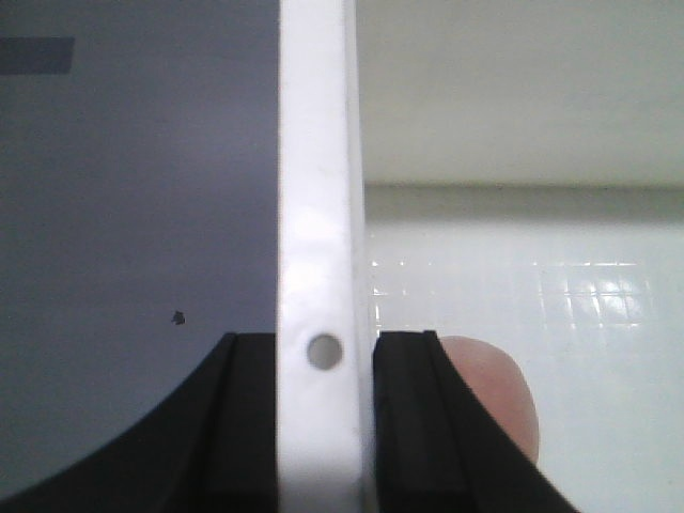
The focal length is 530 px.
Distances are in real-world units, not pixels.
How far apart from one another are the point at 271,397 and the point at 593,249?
0.319m

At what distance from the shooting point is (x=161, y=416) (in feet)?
0.261

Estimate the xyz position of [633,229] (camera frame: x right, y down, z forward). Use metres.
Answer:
(0.202, -0.002, 0.355)

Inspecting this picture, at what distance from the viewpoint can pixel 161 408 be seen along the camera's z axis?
0.082 metres

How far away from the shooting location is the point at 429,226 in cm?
34.4

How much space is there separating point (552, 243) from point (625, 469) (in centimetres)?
13.7

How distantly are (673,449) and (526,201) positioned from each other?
0.168m

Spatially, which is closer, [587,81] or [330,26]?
[330,26]

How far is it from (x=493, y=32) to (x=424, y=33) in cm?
2.9

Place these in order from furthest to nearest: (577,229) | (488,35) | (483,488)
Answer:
(577,229)
(488,35)
(483,488)

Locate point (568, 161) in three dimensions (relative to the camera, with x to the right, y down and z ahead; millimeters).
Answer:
(145, -43, 322)

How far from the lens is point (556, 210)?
1.167ft

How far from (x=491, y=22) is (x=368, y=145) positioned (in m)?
0.104

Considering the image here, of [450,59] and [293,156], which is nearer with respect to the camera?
[293,156]

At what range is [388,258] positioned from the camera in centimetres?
33.3

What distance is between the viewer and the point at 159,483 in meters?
0.063

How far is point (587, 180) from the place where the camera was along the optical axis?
0.351 metres

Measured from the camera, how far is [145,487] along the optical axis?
0.206ft

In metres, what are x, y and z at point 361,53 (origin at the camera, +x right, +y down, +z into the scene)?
(0.013, -0.073, 0.216)

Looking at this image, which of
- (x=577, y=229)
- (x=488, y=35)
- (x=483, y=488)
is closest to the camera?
(x=483, y=488)

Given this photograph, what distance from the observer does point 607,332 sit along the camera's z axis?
1.075 feet

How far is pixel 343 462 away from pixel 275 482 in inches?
0.41
